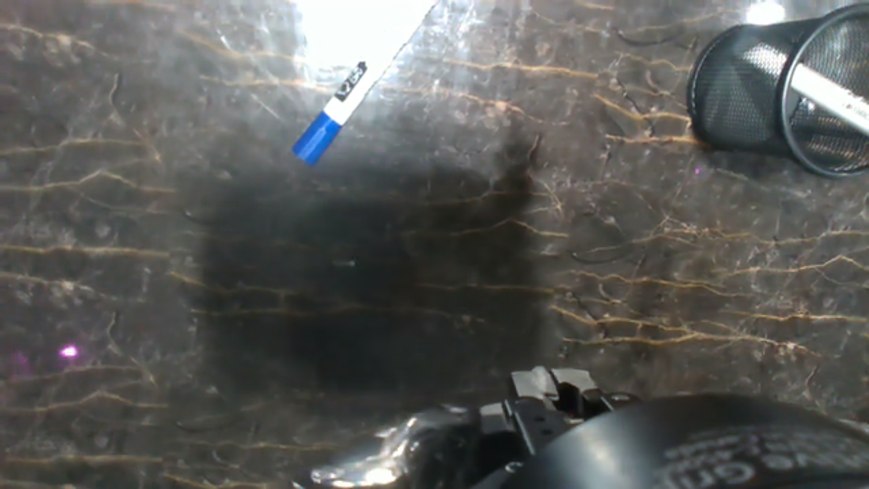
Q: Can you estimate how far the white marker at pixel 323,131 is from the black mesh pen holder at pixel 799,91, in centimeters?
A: 27.3
